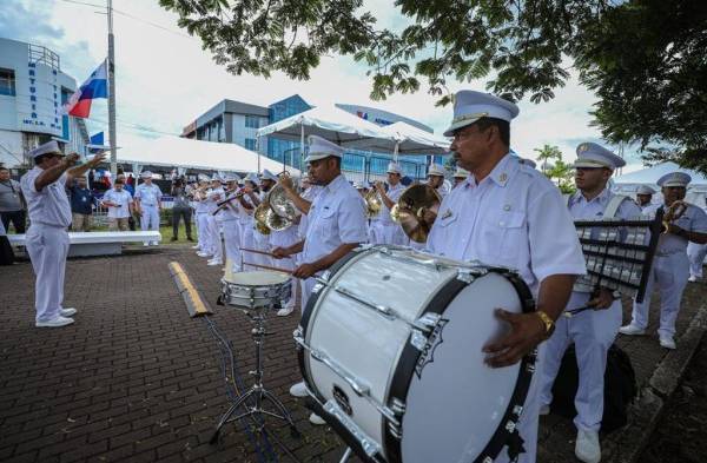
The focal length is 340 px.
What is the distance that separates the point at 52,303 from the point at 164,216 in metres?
16.2

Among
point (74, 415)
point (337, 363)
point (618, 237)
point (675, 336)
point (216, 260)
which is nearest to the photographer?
point (337, 363)

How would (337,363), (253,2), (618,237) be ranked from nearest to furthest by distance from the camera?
(337,363) → (618,237) → (253,2)

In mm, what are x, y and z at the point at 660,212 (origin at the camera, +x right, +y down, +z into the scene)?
(2084, -128, 2338)

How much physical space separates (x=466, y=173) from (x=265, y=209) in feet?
15.4

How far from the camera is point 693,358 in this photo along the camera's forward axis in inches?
204

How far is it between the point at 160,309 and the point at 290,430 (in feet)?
14.1

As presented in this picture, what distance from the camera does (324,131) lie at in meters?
12.7

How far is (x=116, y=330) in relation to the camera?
206 inches

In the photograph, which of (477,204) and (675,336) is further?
(675,336)

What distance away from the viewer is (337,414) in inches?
69.6

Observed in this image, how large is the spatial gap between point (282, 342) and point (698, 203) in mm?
18534

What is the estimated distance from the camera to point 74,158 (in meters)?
4.68

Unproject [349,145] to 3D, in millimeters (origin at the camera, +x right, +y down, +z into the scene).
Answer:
(-165, -3433, 13742)

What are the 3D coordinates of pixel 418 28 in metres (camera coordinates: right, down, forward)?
(1.00, -3.09, 5.25)

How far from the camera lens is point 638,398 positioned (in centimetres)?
386

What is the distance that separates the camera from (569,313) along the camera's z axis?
2752 millimetres

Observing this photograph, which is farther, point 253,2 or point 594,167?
point 253,2

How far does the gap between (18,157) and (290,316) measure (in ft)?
106

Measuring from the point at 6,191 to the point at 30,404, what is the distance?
32.8 feet

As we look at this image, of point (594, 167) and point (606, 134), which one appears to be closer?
point (594, 167)

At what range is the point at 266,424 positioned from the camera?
321cm

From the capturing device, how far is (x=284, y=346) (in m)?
4.91
